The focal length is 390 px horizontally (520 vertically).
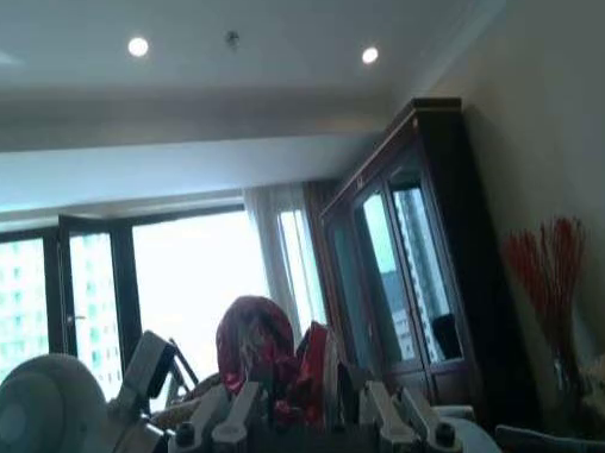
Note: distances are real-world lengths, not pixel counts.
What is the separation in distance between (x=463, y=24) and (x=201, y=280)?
2712mm

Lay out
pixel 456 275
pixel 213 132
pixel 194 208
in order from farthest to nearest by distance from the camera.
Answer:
pixel 194 208
pixel 213 132
pixel 456 275

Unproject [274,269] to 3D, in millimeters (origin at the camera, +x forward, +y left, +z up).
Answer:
(3840, 287, -322)

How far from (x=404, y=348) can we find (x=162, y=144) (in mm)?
2060

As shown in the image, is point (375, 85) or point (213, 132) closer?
point (213, 132)

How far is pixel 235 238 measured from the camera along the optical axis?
3991 mm

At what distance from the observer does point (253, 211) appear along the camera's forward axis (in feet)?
12.883

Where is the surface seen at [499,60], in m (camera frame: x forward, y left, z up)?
(2.531, -1.230, 0.781)

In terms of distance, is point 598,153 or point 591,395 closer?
point 591,395

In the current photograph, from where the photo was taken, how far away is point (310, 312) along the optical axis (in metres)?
3.830

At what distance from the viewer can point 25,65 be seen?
201.9 centimetres

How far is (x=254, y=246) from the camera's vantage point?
3.904 meters

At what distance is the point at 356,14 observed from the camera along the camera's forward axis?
2498mm

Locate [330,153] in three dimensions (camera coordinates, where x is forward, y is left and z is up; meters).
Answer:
(3.545, -0.243, 0.488)

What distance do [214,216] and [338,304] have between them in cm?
142.7

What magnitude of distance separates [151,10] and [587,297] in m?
2.565

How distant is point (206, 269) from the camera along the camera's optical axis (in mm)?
3789

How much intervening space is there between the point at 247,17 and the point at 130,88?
825 mm

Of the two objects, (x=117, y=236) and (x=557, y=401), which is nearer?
(x=557, y=401)

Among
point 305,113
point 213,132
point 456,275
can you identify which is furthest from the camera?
point 305,113

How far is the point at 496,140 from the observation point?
258.7 centimetres

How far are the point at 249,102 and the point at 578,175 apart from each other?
6.783 ft

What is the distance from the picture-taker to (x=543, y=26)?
2.268 m
